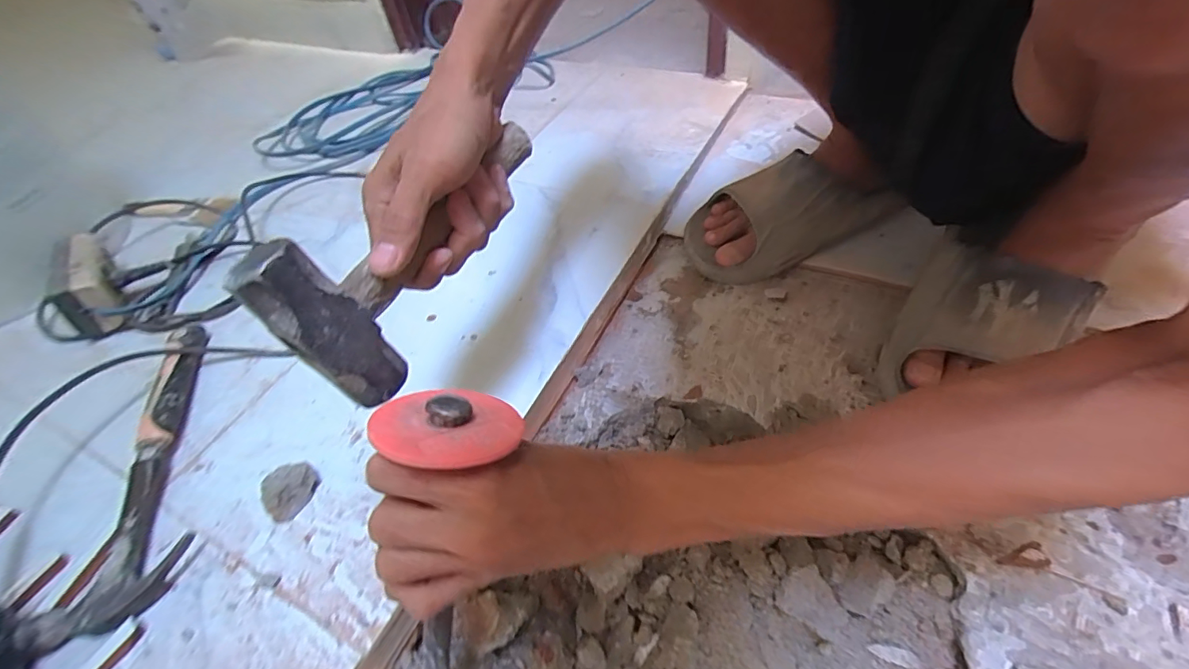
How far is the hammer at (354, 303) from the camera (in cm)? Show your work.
Opposite edges: (519, 125), (293, 352)
Physical span parallel to the image plane ≈ 20.4 cm
Span in the image = √((519 − 293)² + (352 − 125)²) = 320 px
Focal length ≈ 500 px
Distance = focal length × physical span ÷ span in the image = 500 × 20.4 ÷ 320 = 31.9 cm
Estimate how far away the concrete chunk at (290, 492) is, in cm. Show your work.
Opposite edges: (311, 465), (266, 512)
Physical span parallel to the image plane ≈ 5.1 cm
Span in the image = √((311 − 266)² + (512 − 465)²) = 65 px
Distance = focal length × physical span ÷ span in the image = 500 × 5.1 ÷ 65 = 39.2 cm
